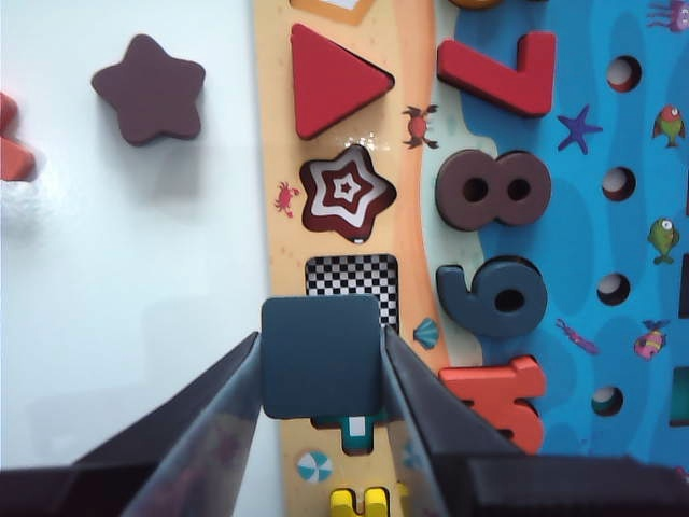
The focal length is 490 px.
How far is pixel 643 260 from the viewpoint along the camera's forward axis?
18.3 centimetres

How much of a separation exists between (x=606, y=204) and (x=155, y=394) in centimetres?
18.4

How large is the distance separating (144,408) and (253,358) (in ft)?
0.368

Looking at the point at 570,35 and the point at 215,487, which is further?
the point at 570,35

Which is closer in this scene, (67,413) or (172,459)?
(172,459)

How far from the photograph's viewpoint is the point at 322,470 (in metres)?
0.198

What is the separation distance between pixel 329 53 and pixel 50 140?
10.2 centimetres

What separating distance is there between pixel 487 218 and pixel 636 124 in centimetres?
6.2

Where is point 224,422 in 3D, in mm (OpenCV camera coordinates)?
(-22, 28, 84)

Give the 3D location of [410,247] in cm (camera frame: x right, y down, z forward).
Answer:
(2.2, -0.4, 18.3)

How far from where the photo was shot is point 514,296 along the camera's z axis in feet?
0.601

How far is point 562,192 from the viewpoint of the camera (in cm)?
17.8

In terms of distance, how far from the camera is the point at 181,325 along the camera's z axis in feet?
0.613

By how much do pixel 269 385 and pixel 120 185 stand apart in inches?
4.25

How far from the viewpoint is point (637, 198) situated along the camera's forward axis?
0.179 metres

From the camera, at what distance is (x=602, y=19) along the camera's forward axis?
0.550 feet

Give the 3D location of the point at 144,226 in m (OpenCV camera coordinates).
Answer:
(-0.075, -0.011, 0.180)

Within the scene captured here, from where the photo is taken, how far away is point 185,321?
0.612 ft

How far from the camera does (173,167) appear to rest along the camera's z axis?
0.581ft

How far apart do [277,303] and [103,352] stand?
0.361 ft

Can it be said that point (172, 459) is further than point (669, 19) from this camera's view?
No
